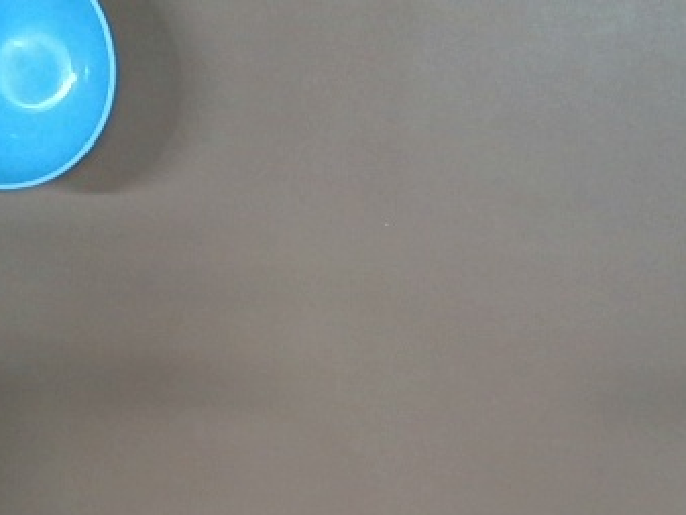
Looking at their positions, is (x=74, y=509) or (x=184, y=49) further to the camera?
(x=74, y=509)

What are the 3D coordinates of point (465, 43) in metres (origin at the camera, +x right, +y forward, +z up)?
(0.071, 0.480, 0.124)

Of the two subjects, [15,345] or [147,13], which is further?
[15,345]

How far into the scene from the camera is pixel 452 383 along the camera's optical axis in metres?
0.52

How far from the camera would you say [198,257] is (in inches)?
19.67

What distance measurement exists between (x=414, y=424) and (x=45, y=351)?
0.25 metres

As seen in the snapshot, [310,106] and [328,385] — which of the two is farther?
[328,385]

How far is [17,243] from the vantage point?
19.49 inches

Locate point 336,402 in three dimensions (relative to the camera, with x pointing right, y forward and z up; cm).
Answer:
(-0.4, 52.0, -9.7)

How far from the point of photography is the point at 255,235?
0.50 meters

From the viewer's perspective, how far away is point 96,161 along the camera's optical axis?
487mm

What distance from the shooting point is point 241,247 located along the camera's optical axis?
499mm

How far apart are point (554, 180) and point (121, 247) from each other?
273 mm

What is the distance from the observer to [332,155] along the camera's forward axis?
490 millimetres

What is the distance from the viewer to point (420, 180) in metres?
0.49

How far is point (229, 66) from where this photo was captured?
1.573 feet

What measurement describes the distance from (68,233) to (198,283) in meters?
0.09

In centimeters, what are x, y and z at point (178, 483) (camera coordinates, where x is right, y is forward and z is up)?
(-11.4, 52.8, -15.6)

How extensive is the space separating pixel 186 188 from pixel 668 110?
295 millimetres

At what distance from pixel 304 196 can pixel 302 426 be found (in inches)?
6.04

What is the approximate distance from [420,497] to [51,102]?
1.142 feet
